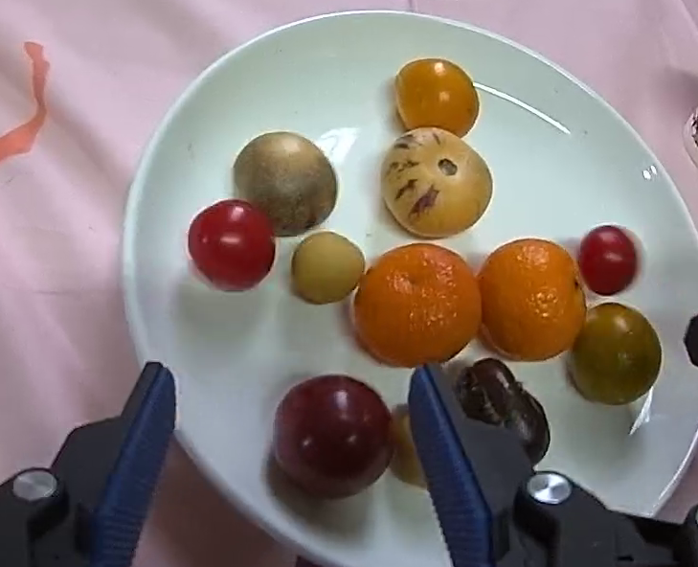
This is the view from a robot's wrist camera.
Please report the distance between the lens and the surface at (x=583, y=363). Along the camera's viewing axis, the surface at (x=583, y=363) is 21.9 cm out.
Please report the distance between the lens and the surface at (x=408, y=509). Along the camera's viewing axis, the surface at (x=408, y=509) is 19.8 cm out.
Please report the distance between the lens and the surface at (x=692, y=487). Along the camera's viewing axis, the surface at (x=692, y=487) is 23.4 cm out.
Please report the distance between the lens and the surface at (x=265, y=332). Along the camera's viewing axis, the surface at (x=265, y=332) is 21.6 cm out.
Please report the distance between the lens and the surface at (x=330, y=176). Along the camera's viewing axis, the surface at (x=330, y=176) is 22.4 cm out.
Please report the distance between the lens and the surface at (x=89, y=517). Along the camera's viewing axis, the surface at (x=89, y=517) is 7.2 cm out.
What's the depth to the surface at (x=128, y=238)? From where the picture was taken, the surface at (x=128, y=238) is about 18.8 cm away.
